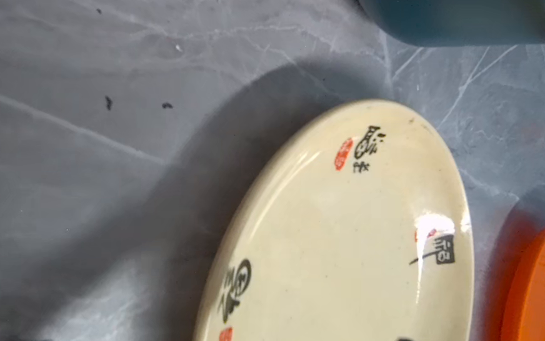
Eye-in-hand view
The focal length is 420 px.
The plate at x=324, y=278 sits 165 millimetres from the camera.
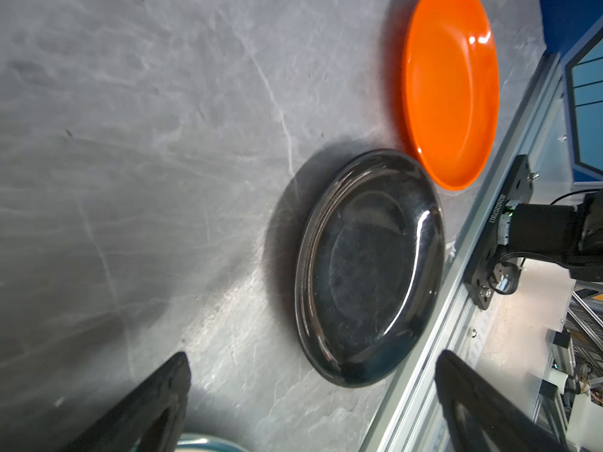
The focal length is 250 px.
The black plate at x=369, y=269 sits 187 millimetres from the camera.
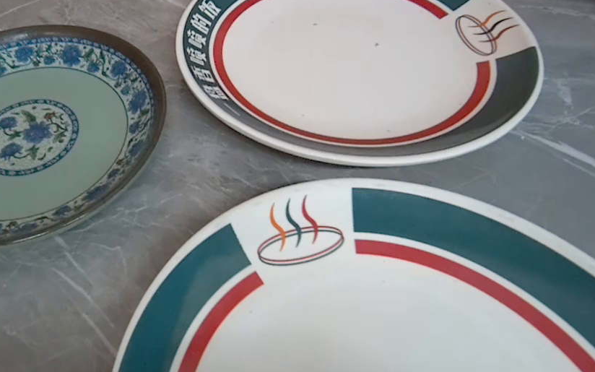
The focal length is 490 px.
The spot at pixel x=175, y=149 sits 238 millimetres from the camera.
